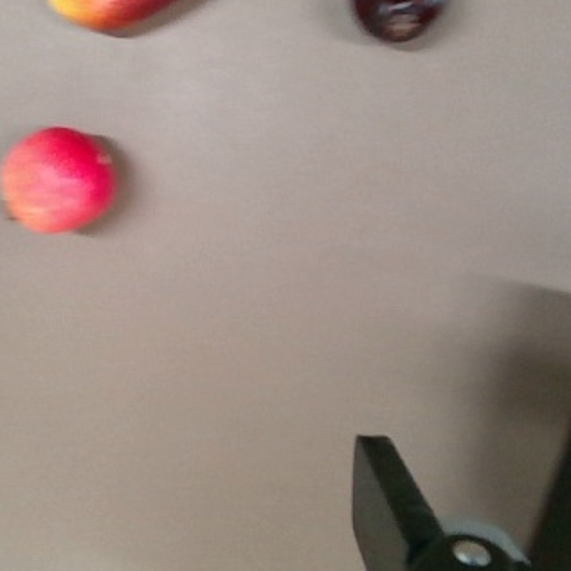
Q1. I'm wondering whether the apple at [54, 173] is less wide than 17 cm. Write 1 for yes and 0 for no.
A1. 1

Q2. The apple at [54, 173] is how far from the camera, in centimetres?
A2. 48.1 cm

